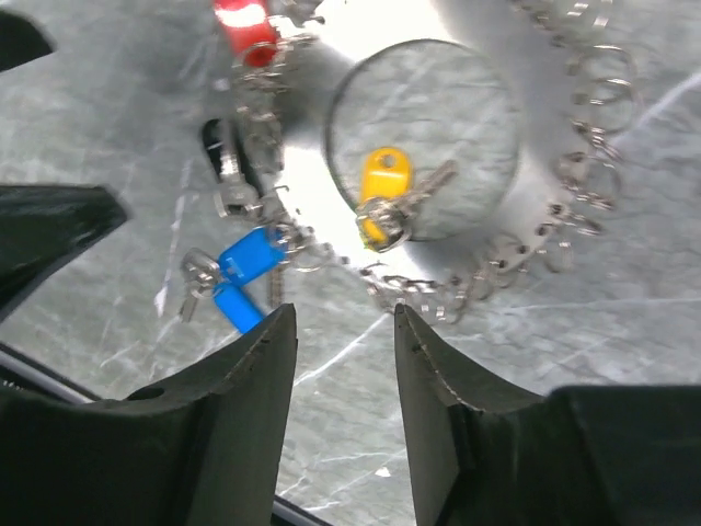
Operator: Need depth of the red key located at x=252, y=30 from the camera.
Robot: 18.7 centimeters.
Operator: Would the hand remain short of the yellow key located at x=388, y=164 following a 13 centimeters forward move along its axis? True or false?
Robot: False.
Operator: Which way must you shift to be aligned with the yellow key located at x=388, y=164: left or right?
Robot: Right.
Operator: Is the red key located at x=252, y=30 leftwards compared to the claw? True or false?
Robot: True.
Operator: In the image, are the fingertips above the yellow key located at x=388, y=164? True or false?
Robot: False.
